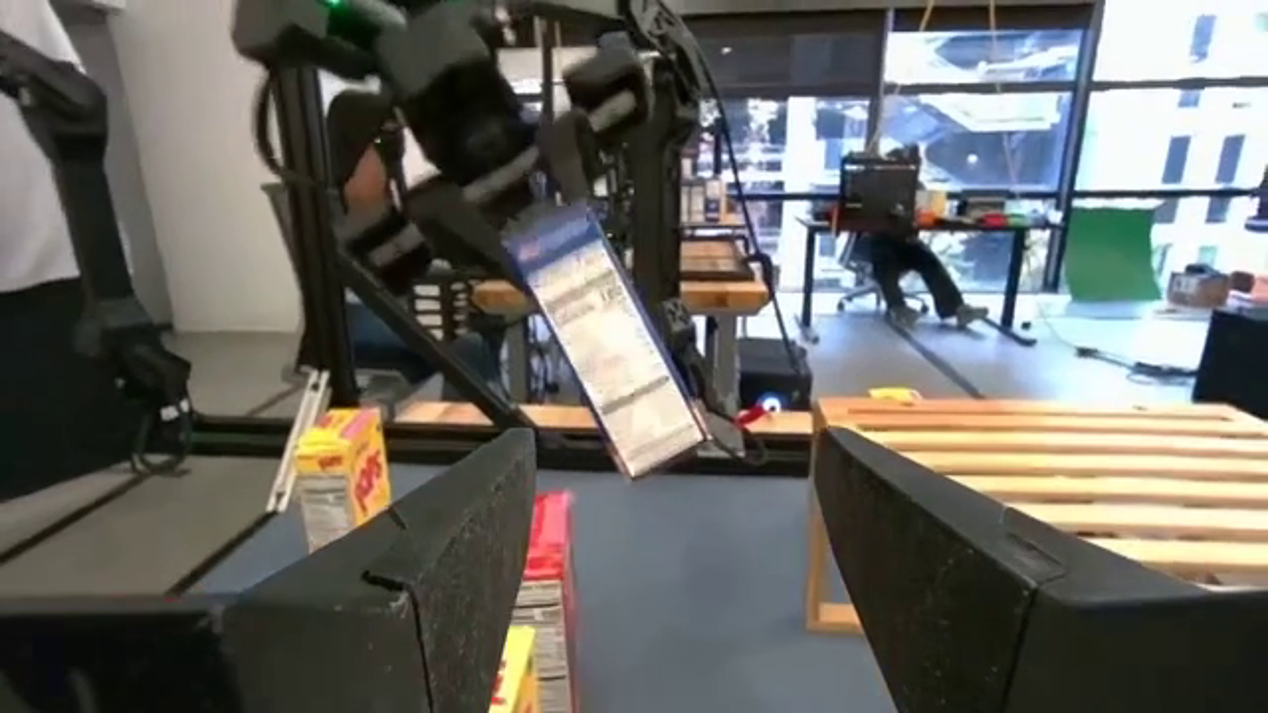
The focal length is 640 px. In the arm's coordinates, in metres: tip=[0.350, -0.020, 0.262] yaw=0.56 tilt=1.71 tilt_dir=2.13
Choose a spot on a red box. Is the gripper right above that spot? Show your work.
Red box: pixel (547, 601)
Spot straight below the gripper: below the picture
Offset right in the picture ≈ -0.052 m
Offset up in the picture ≈ 0.199 m
Picture right, in the arm's axes = (cos(yaw), sin(yaw)) = (cos(0.56), sin(0.56)) = (0.847, 0.531)
Picture up, in the arm's axes = (-sin(yaw), cos(yaw)) = (-0.531, 0.847)
Move = offset right · picture right + offset up · picture up = -0.052 · (0.847, 0.531) + 0.199 · (-0.531, 0.847) = (-0.150, 0.141) m
Target = tip + move = (0.350, -0.020) + (-0.150, 0.141) = (0.200, 0.121) m
Distance to move = √((-0.150)² + 0.141²) = 0.206 m
Lined up (within 0.02 m)? 0.206 ≥ 0.02, so no
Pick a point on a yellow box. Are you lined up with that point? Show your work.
Yellow box: pixel (341, 458)
Spot straight below the gripper: below the picture
Offset right in the picture ≈ -0.224 m
Offset up in the picture ≈ 0.341 m
Picture right, in the arm's axes = (cos(yaw), sin(yaw)) = (cos(0.56), sin(0.56)) = (0.847, 0.531)
Picture up, in the arm's axes = (-sin(yaw), cos(yaw)) = (-0.531, 0.847)
Move = offset right · picture right + offset up · picture up = -0.224 · (0.847, 0.531) + 0.341 · (-0.531, 0.847) = (-0.371, 0.170) m
Target = tip + move = (0.350, -0.020) + (-0.371, 0.170) = (-0.021, 0.150) m
Distance to move = √((-0.371)² + 0.170²) = 0.408 m
Lined up (within 0.02 m)? 0.408 ≥ 0.02, so no
